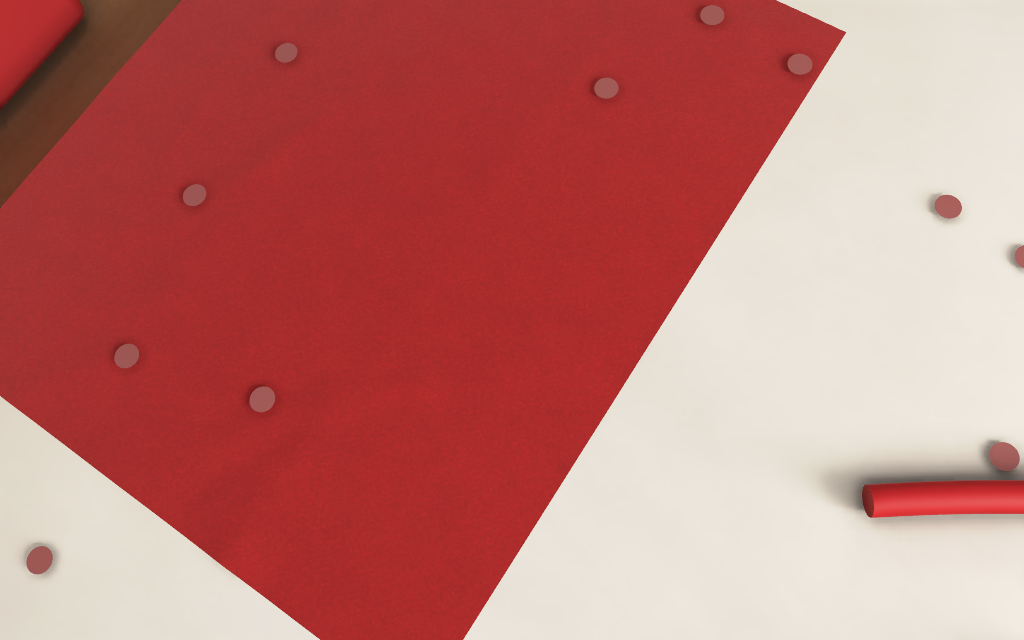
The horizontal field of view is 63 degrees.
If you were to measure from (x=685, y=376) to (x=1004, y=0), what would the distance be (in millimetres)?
338

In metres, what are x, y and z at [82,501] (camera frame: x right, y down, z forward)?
(-0.258, 0.109, 0.501)

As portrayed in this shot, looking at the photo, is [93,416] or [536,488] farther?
[93,416]

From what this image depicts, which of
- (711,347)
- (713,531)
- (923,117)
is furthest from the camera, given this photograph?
(923,117)

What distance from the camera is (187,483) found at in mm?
499

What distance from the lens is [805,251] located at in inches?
20.16

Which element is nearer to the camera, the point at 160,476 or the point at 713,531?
the point at 713,531

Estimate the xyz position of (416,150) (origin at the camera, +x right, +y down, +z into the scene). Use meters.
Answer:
(-0.064, -0.113, 0.555)

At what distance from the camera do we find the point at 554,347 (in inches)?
19.91

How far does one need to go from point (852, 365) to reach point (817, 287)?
0.05 metres

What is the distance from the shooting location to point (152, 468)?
503 mm

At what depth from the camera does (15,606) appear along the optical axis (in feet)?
1.59

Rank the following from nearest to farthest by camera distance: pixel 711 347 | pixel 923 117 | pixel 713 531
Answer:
pixel 713 531 → pixel 711 347 → pixel 923 117

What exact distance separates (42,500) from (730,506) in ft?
1.34

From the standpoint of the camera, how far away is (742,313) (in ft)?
1.65

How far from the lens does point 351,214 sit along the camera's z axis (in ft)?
1.79

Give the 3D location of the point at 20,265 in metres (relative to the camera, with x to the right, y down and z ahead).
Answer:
(-0.326, -0.036, 0.553)

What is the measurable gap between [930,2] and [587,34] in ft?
0.75

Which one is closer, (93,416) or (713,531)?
(713,531)

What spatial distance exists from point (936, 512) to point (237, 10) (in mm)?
559

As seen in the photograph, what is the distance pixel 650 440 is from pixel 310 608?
0.22 metres

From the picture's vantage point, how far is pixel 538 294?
0.52 m

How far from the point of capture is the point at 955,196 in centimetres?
51.5
